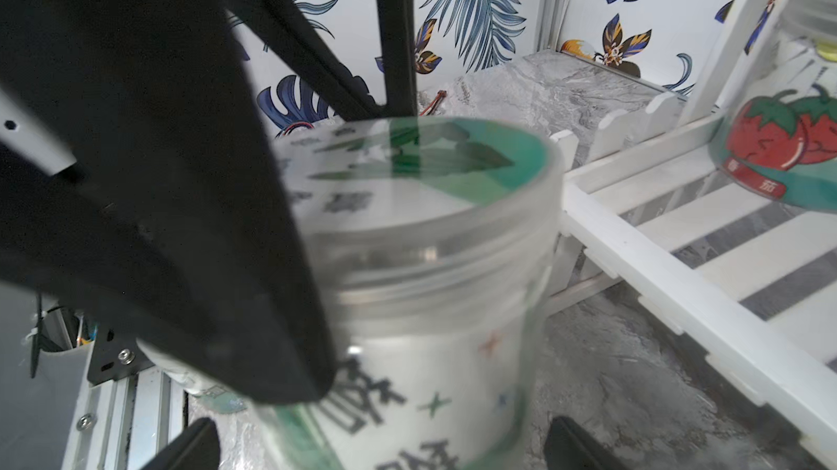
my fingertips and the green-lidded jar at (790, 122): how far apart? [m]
0.240m
